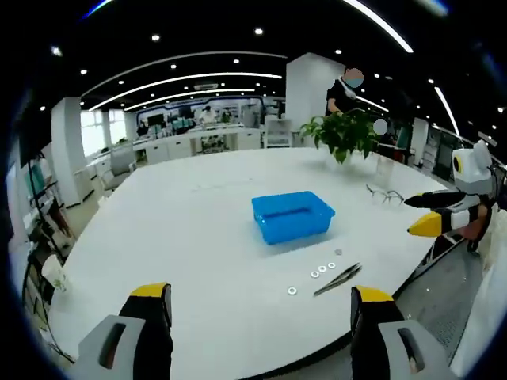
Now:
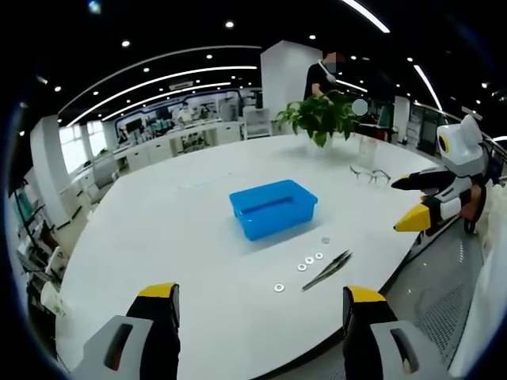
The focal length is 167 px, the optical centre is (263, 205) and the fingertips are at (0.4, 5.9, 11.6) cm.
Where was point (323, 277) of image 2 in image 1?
[334, 285]
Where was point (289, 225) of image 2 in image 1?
[306, 234]
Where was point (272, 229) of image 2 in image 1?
[290, 236]
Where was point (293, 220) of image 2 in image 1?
[310, 229]
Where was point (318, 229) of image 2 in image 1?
[331, 241]
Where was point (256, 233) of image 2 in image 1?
[274, 238]
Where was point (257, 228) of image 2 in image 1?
[276, 233]
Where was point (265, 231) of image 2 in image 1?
[284, 237]
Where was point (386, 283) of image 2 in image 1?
[393, 295]
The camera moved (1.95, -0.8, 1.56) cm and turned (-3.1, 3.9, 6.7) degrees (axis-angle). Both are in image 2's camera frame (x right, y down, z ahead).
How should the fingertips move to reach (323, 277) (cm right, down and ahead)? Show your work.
Same point in image 1: (334, 285)
Lens distortion: too large to triangulate
Depth by eye ≈ 24.4 cm
Right of the camera ≈ 9.9 cm
Down from the camera ≈ 11.7 cm
From the fingertips = (right, down, depth) - fingertips = (9.9, 11.7, 24.4) - (0.4, 5.9, 11.6) = (9.5, 5.8, 12.8) cm
Would the fingertips close on that exact spot? no
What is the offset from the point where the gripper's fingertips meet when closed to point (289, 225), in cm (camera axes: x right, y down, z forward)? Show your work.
Same point in image 1: (306, 234)
Lens distortion: small
Corrected for the turn = (306, 234) rotated by (3.1, -3.9, -6.7) degrees = (296, 220)
Shift in x = 296 - 289 = 7 px, too small to triangulate
Depth by eye ≈ 34.5 cm
Right of the camera = (x - centre x) · depth / focal length = (289 - 263) · 34.5 / 167 = 5.4 cm
Down from the camera = (y - centre y) · depth / focal length = (225 - 205) · 34.5 / 167 = 4.1 cm
From the fingertips = (right, down, depth) - fingertips = (5.4, 4.1, 34.5) - (0.4, 5.9, 11.6) = (5.0, -1.8, 22.9) cm
Would the fingertips close on that exact spot? no
